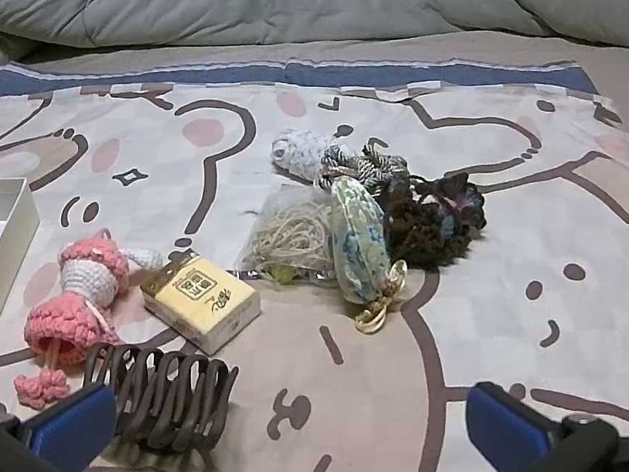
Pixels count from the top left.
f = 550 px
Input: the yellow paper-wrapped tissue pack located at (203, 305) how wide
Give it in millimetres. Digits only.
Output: 72
